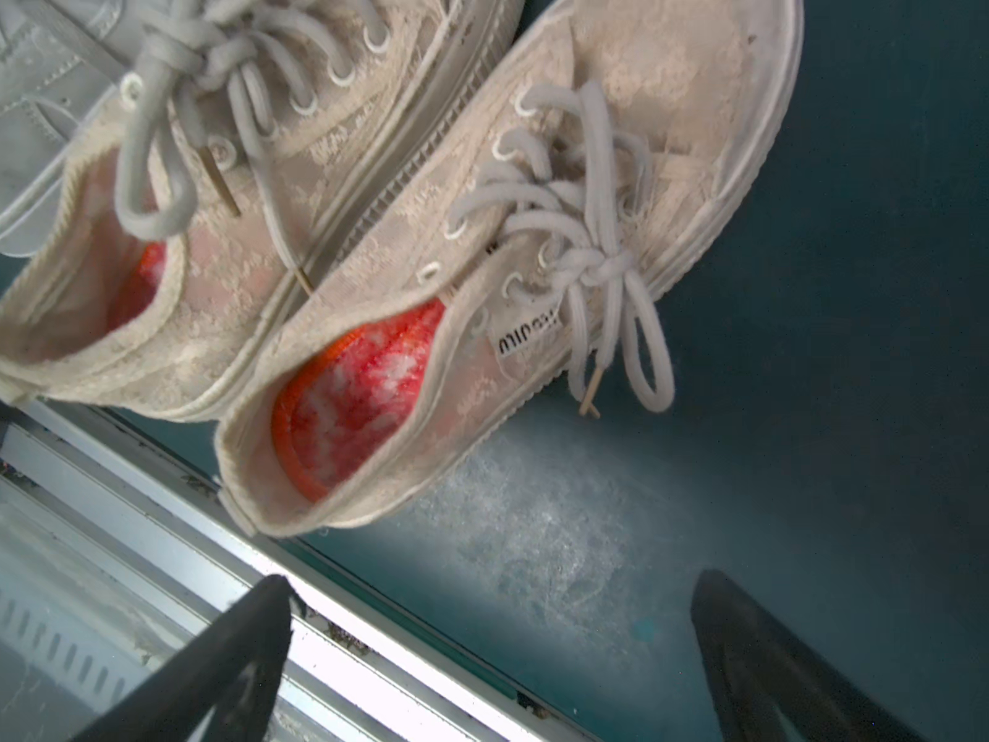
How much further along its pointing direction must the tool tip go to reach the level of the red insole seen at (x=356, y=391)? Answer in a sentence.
Only counting the approach direction, the red insole seen at (x=356, y=391) is forward of the fingertip plane by 2.2 inches.
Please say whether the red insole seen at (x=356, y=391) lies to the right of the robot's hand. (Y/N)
N
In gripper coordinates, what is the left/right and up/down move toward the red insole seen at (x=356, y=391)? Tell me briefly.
Shift 1.6 inches left and 0.8 inches up.
